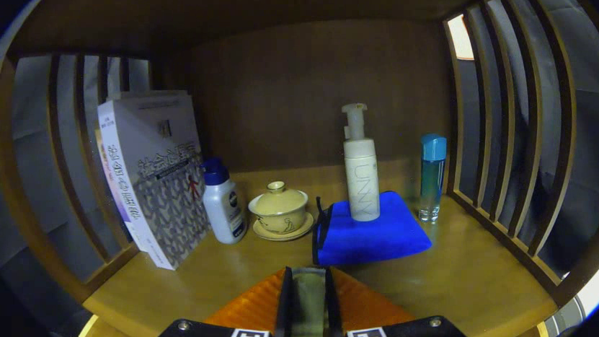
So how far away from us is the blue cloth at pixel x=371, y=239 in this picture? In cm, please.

It's about 26.3 cm away.

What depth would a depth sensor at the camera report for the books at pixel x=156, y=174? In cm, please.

I'd say 25.5 cm.

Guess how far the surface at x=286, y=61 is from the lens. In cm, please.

It's about 34.9 cm away.

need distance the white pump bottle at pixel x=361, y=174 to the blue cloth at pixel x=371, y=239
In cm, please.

About 9.9 cm, straight-line.

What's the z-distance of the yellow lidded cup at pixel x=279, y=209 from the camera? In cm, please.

The depth is 29.4 cm.

